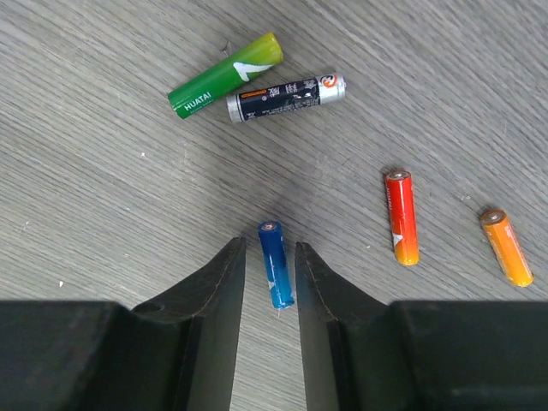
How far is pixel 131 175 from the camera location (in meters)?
0.136

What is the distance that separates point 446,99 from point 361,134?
35 mm

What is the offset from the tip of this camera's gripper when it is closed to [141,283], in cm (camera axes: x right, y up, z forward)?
(-6.0, -1.9, 0.8)

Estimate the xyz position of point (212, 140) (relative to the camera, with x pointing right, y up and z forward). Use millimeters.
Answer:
(-25, 25, 132)

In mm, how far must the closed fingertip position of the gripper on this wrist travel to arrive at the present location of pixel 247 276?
21

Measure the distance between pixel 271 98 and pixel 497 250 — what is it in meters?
0.124

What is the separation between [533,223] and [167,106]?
0.170 metres

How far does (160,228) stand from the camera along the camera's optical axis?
14.6 centimetres

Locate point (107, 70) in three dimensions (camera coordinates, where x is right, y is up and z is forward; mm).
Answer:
(-60, 48, 119)

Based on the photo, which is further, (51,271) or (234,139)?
(51,271)

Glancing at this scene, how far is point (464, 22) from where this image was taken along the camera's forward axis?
0.119 metres

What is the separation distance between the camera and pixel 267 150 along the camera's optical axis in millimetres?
134

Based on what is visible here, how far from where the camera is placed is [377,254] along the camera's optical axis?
0.158m

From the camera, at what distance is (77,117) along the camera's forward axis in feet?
0.411

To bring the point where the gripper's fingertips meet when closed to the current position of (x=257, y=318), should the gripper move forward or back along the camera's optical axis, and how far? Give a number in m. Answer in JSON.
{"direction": "forward", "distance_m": 0.021}

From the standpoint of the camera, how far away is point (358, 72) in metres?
0.124

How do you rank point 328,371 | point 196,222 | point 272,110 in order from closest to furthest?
point 328,371 → point 272,110 → point 196,222

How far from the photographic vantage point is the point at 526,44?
0.404ft

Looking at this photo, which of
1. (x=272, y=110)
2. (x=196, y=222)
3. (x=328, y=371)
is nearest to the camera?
(x=328, y=371)

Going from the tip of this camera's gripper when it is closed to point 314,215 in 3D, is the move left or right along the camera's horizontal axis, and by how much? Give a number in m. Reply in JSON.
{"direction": "right", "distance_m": 0.020}

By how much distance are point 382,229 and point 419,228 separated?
17mm

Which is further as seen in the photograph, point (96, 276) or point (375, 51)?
point (96, 276)

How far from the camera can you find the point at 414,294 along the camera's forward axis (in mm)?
170

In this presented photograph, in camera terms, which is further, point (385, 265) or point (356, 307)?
point (385, 265)

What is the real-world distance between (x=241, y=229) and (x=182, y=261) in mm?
32

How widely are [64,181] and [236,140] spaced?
0.238 ft

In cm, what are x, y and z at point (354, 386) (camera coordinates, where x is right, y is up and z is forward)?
(1.2, -2.9, 5.3)
